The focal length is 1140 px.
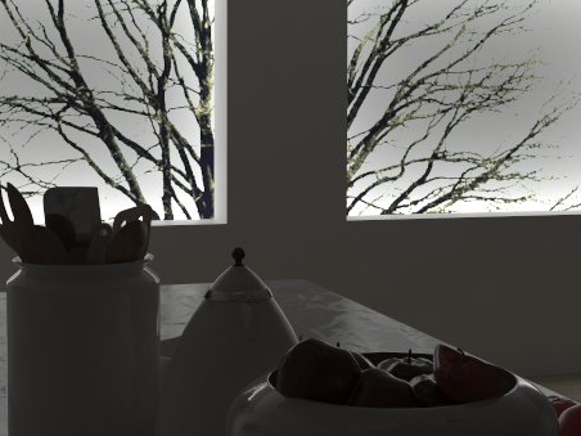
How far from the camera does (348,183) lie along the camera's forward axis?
5018mm

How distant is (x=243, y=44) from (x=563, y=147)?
1752 mm

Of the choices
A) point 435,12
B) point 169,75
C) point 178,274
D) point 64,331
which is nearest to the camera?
point 64,331

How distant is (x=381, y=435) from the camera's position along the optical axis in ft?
2.72

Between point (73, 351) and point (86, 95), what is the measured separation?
138 inches

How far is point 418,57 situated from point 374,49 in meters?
0.21

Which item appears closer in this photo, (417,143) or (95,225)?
(95,225)

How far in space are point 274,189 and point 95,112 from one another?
817 mm

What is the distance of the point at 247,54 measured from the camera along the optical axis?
14.5 ft

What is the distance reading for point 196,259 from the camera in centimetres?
443

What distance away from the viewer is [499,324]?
4.83 metres

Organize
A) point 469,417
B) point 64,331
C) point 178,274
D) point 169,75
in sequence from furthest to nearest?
point 169,75 > point 178,274 > point 64,331 > point 469,417

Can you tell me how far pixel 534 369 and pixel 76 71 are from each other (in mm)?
2297

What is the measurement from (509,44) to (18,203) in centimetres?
418

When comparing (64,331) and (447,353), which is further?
(64,331)

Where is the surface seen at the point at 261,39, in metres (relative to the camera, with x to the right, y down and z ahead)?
(-0.11, -0.70, 4.43)

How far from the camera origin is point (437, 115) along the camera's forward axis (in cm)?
511

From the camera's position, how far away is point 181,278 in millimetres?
4424

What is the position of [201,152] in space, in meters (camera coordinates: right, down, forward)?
(-0.37, -0.28, 4.82)

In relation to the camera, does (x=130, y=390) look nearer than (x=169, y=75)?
Yes

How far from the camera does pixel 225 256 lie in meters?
4.47

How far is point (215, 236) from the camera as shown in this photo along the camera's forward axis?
445cm

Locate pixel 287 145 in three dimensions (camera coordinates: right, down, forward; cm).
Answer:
(-1, -28, 450)
